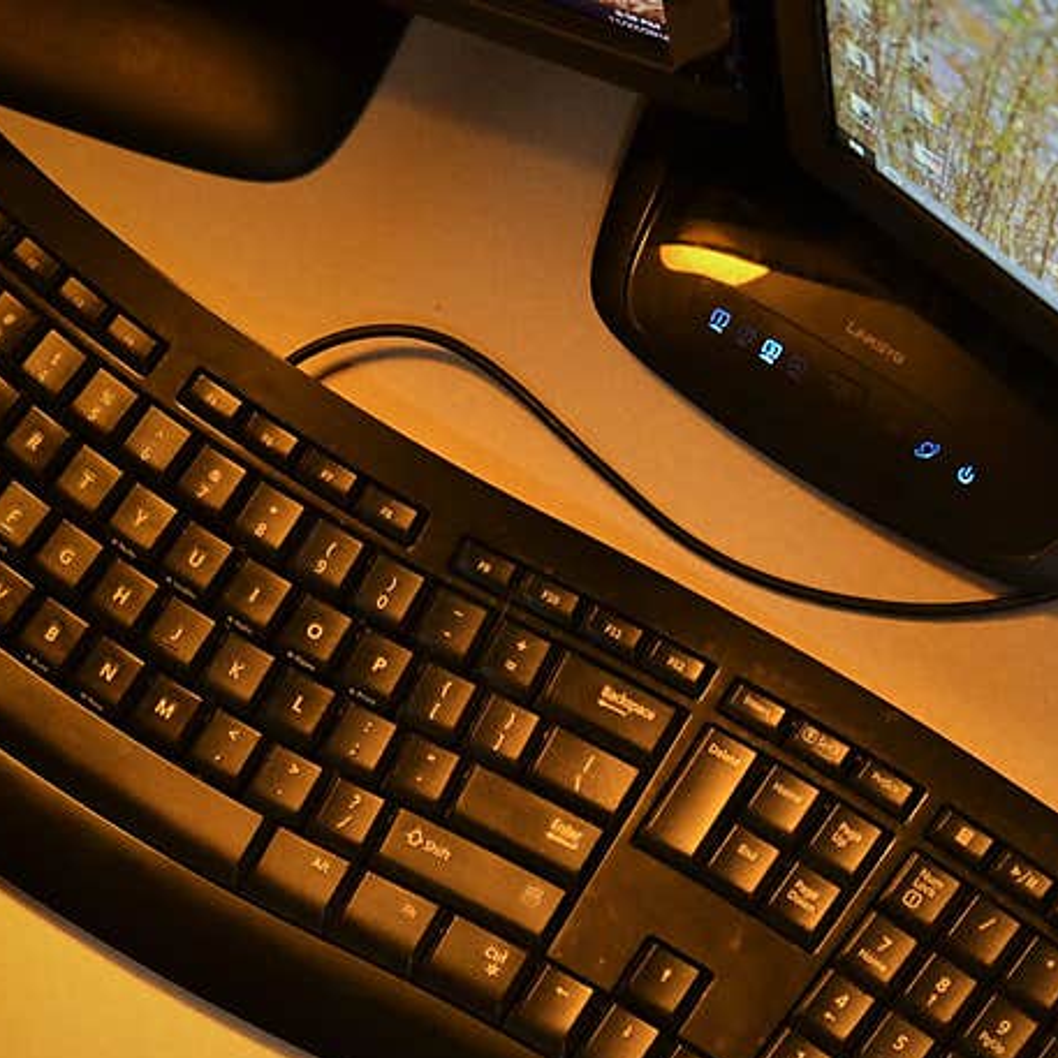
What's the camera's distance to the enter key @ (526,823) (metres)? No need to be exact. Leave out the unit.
0.80
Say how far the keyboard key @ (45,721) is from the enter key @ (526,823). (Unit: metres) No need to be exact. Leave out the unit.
0.13
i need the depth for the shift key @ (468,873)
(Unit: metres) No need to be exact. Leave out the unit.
0.80
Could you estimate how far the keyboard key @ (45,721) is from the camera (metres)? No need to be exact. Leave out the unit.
0.81
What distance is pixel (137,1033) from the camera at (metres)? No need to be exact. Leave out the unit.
0.82
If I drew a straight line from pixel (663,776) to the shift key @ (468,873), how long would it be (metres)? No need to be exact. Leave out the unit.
0.06
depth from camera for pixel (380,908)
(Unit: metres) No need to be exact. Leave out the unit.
0.80
